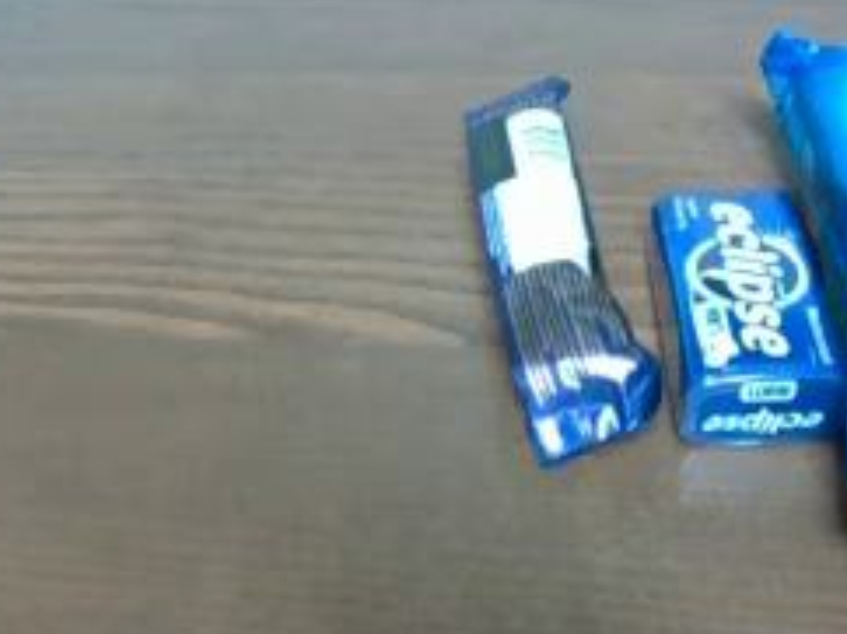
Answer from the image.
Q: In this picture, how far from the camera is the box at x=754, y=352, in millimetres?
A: Estimated at 274 millimetres.
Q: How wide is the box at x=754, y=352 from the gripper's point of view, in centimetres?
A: Just about 3.9 centimetres.
